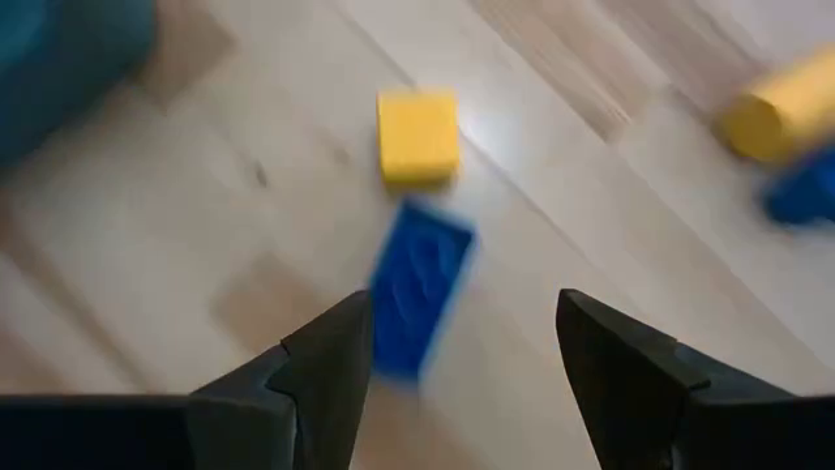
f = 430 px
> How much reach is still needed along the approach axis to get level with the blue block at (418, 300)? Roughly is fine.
Approximately 5 cm.
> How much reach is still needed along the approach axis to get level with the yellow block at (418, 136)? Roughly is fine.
Approximately 7 cm.
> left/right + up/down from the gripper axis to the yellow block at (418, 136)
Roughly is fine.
1 cm left, 4 cm up.
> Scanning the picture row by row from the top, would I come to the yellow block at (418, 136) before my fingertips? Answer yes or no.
Yes.
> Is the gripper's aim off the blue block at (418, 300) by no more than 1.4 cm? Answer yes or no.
No.
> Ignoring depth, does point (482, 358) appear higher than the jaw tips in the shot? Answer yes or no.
No.
